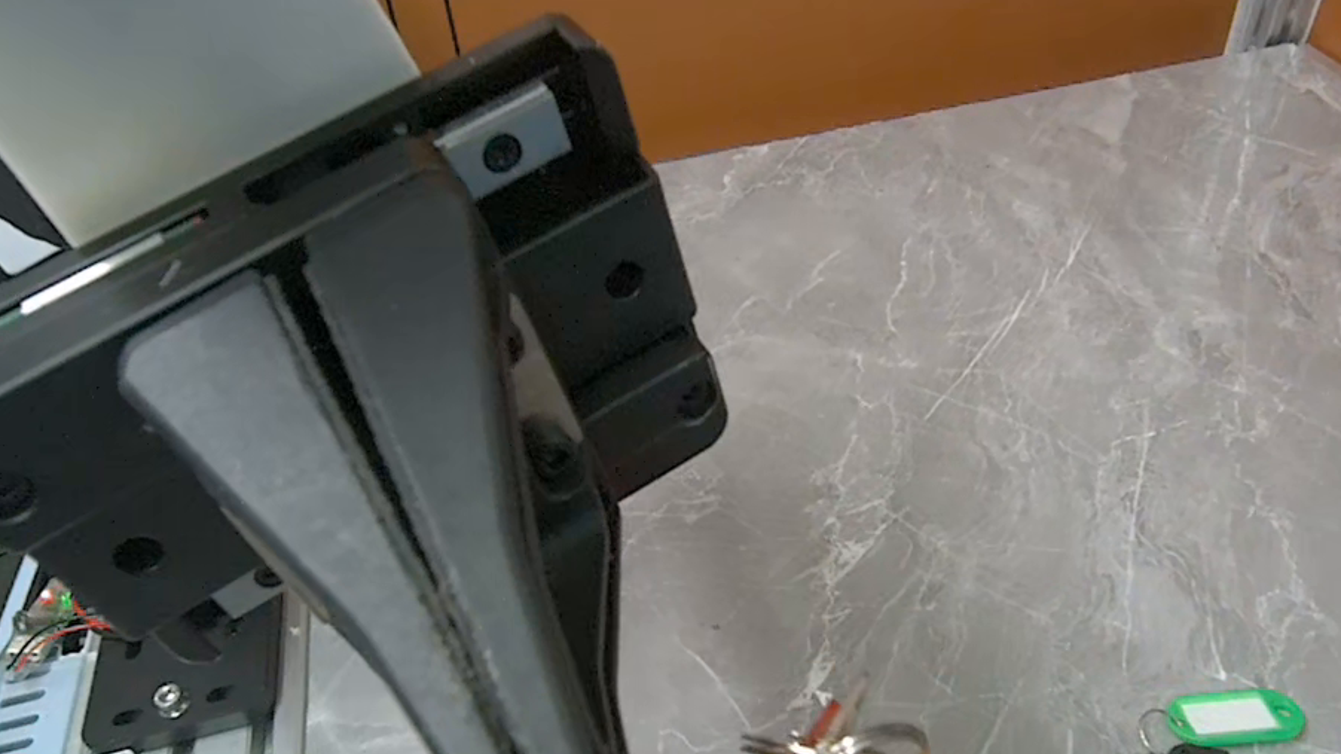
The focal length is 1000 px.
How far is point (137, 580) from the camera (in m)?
0.147
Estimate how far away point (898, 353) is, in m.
0.527
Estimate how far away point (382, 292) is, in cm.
11.9
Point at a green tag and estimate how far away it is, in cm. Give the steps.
Location: (1233, 717)
Opposite edges: (1169, 724), (1303, 712)
Size in pixels = √((1303 - 1169)² + (724 - 712)²) = 135 px
Real size ≈ 5.0 cm
Depth = focal length × real size / size in pixels = 1000 × 5.0 / 135 = 37.0 cm
